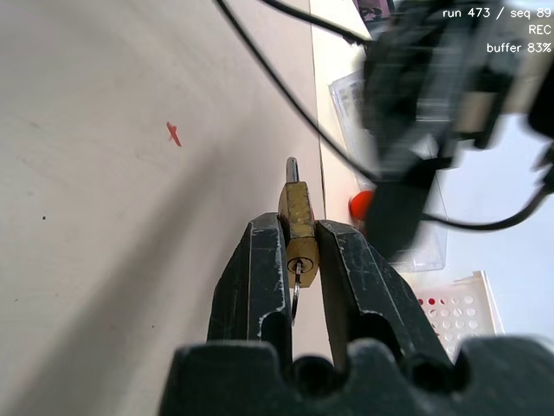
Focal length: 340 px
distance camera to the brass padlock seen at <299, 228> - 0.092 meters
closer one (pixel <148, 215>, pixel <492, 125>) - pixel <492, 125>
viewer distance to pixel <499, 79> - 0.128 meters
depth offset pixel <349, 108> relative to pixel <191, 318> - 0.281 meters
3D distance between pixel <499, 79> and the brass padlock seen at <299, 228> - 0.102 meters
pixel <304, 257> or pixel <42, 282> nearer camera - pixel <304, 257>
